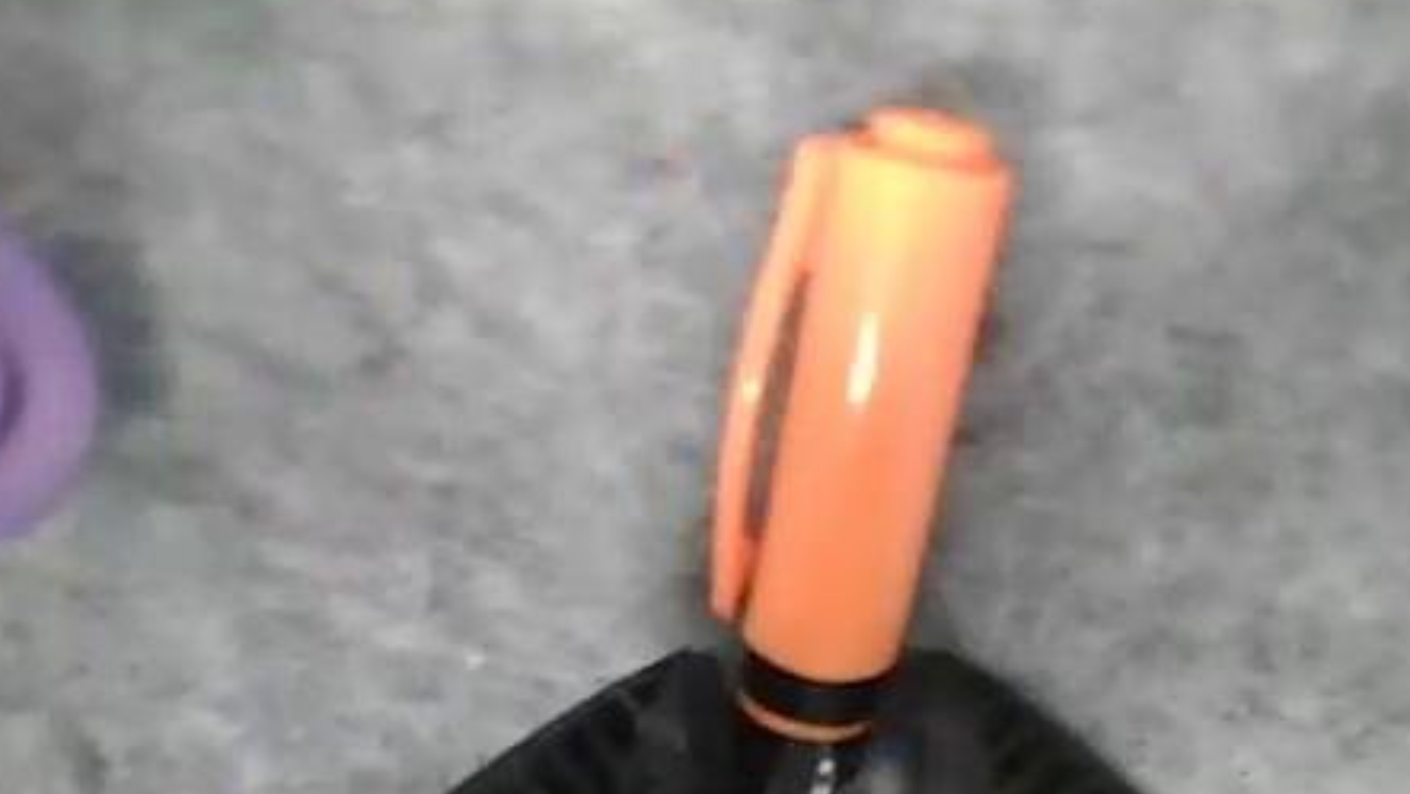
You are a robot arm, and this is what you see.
Q1. Tell me the actual length of the orange cap. A rough figure will do. Say it as you would aloud.
A1. Five centimetres

Q2. What gripper opening do I need for the orange cap? A rough figure will do. Say it as you would aloud.
A2. Two centimetres

